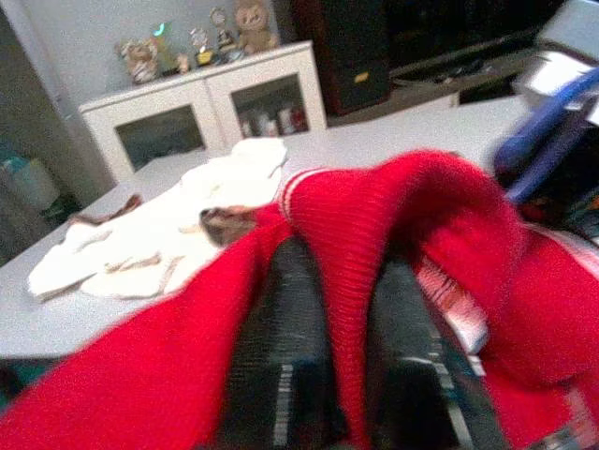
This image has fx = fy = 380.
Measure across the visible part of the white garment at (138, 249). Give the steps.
True span ~ 39.4 cm
Edges: (41, 298), (279, 180)
Span in the image = sqrt((279 - 41)**2 + (298 - 180)**2) = 266 px
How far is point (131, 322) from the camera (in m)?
0.086
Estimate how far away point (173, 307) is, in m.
0.082
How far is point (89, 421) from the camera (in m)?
0.067
